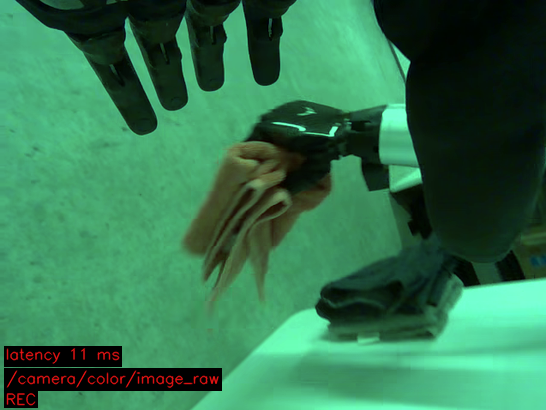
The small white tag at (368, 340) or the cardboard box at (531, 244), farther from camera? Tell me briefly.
The cardboard box.
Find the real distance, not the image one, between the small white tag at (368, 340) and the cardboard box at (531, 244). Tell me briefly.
About 1383 mm apart.
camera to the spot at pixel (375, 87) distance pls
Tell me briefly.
Looks like 2009 mm.
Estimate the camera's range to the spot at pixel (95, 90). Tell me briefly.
721 mm or so.
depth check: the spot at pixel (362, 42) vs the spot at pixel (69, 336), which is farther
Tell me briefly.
Farther: the spot at pixel (362, 42)
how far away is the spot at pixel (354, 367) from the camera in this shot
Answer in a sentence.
It's 565 mm away.
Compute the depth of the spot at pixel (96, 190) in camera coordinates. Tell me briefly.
Close to 660 mm.
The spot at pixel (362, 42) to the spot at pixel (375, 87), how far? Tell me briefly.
approx 323 mm
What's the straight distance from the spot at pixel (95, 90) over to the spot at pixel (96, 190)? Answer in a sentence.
I get 229 mm.
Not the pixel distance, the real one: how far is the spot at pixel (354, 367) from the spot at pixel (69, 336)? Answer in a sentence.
That's roughly 482 mm.
